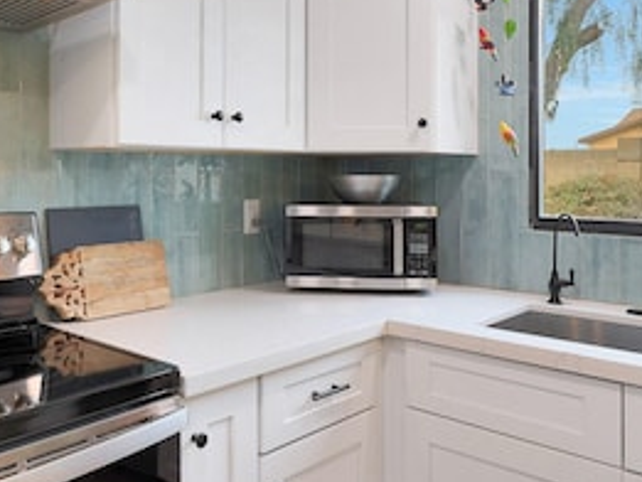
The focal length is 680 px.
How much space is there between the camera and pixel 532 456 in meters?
1.70

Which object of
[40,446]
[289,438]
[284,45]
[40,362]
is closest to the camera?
[40,446]

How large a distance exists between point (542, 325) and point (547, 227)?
0.36 metres

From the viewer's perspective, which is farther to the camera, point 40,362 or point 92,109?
point 92,109

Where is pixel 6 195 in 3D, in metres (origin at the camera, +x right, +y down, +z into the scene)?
(-0.81, -0.12, 1.67)

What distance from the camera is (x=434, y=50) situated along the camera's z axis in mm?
2167

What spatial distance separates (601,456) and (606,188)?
959 mm

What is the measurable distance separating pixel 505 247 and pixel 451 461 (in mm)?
850

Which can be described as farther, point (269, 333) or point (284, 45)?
point (284, 45)

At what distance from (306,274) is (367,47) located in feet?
2.50

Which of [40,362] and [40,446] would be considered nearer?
[40,446]

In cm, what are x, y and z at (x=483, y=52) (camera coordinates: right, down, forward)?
(57, -68, 241)

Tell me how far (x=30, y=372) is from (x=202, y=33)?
979 millimetres

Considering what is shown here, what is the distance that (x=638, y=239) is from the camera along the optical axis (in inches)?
84.6

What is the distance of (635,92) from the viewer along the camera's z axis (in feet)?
7.18

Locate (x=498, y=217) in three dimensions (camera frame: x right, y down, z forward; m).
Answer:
(0.60, -0.09, 2.43)

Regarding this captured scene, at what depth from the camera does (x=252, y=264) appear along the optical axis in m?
2.41

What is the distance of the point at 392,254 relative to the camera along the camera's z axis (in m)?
2.22

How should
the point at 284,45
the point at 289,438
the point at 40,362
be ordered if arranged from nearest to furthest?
the point at 40,362 < the point at 289,438 < the point at 284,45

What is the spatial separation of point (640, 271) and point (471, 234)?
559 millimetres

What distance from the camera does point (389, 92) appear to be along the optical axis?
2.18 meters

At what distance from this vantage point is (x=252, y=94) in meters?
1.95

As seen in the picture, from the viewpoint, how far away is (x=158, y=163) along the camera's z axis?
2.06 m
